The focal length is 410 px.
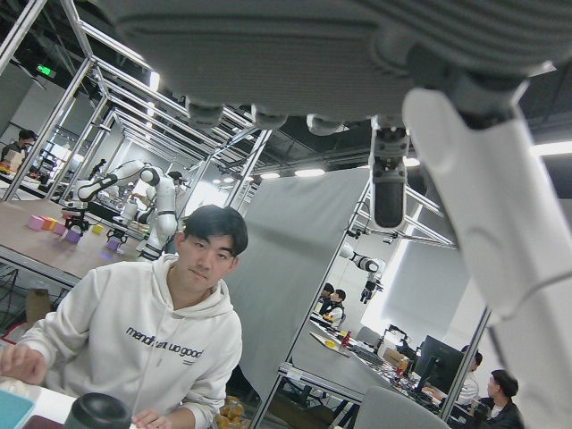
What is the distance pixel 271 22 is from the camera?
0.08 metres

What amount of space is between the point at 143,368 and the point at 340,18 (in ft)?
4.12

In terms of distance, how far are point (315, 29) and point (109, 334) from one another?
1238 mm

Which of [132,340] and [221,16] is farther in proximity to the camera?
[132,340]

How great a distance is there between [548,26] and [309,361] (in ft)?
8.54

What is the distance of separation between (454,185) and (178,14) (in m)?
0.07

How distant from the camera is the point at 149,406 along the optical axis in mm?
1176

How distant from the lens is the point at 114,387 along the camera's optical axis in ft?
3.73

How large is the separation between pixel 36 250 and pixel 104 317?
1.03 metres

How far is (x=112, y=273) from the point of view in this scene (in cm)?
122.1

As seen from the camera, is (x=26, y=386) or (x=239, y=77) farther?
(x=26, y=386)

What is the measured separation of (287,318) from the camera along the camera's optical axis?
2364mm

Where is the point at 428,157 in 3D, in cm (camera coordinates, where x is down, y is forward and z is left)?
(-1.2, 8.8, -3.0)

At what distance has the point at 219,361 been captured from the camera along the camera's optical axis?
1277mm

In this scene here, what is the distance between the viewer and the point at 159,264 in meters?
1.25

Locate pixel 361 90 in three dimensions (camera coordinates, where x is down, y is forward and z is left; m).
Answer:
(-0.028, 0.096, -0.017)

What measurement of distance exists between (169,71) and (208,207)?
112.6 centimetres

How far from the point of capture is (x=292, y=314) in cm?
234.2

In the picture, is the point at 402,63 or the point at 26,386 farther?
the point at 26,386

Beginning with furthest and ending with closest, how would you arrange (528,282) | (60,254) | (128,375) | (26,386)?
(60,254)
(128,375)
(26,386)
(528,282)

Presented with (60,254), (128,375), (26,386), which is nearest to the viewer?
(26,386)

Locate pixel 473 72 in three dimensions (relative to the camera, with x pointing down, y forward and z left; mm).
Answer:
(-26, 76, -34)

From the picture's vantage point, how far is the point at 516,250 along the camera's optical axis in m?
0.08
